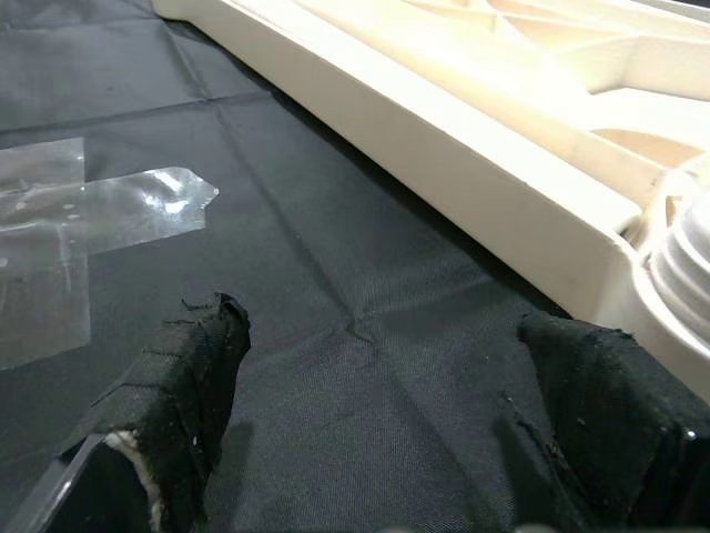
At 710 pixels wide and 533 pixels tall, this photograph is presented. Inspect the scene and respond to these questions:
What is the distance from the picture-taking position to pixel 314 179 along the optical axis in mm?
217

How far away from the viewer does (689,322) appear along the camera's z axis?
104 millimetres

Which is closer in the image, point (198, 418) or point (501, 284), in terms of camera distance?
point (198, 418)

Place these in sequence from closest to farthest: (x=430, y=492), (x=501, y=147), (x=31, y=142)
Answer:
1. (x=430, y=492)
2. (x=501, y=147)
3. (x=31, y=142)

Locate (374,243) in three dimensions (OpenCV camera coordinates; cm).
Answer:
(0.7, -1.0, 18.6)

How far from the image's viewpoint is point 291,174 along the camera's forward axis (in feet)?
0.72

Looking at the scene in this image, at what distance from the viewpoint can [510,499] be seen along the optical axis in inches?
4.59

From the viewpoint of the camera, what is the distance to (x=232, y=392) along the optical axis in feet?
0.30

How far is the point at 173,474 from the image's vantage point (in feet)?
0.22

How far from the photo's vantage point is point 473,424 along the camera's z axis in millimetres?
131

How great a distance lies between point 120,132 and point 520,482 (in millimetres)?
245

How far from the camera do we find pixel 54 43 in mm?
340

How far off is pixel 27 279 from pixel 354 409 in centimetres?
13.0

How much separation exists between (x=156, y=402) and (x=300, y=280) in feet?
0.35

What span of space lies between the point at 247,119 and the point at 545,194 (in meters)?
0.18

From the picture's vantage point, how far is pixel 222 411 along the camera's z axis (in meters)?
0.09

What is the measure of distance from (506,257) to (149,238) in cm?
14.3

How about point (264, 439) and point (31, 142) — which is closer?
point (264, 439)

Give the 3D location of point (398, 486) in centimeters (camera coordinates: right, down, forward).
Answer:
(1.1, 5.8, 11.7)

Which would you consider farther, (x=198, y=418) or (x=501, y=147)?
(x=501, y=147)

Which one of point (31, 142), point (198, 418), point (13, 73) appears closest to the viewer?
point (198, 418)

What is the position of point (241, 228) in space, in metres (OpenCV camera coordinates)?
(-0.049, -0.017, 0.190)

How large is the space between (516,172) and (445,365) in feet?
0.23
